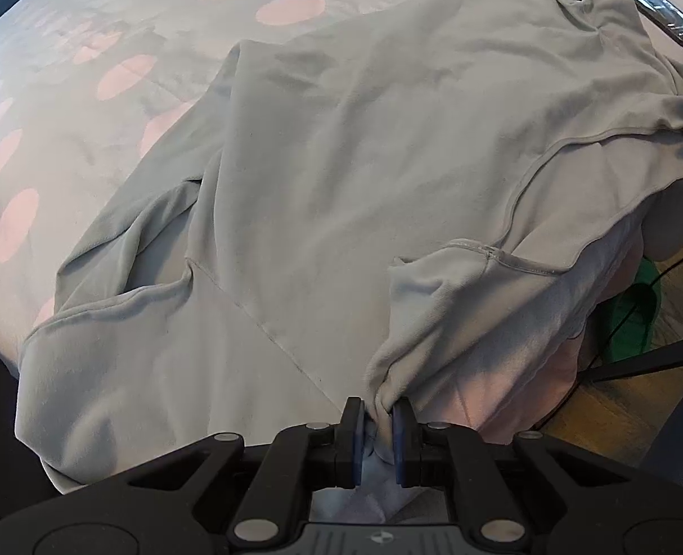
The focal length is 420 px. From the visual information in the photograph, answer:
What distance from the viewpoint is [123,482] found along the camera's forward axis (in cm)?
6.7

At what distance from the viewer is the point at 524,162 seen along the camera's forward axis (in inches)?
8.16

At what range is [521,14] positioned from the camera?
270 millimetres

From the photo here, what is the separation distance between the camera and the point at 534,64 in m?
0.242

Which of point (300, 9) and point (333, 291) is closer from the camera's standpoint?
point (333, 291)

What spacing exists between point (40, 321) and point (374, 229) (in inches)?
8.98

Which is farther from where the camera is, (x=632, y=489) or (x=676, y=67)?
(x=676, y=67)

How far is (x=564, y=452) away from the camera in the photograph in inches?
3.04

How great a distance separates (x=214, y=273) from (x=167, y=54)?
10.93 inches

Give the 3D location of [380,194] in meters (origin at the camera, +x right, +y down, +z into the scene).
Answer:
(0.019, -0.042, 0.208)

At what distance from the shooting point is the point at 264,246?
0.667 ft

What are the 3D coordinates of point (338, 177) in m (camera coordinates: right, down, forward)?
(-0.002, -0.051, 0.213)

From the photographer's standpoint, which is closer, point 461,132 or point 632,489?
point 632,489

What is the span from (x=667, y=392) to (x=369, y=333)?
0.706m

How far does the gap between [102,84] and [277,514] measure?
437 millimetres

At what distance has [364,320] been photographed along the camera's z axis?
18.8 cm

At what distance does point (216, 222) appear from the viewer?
20.2cm
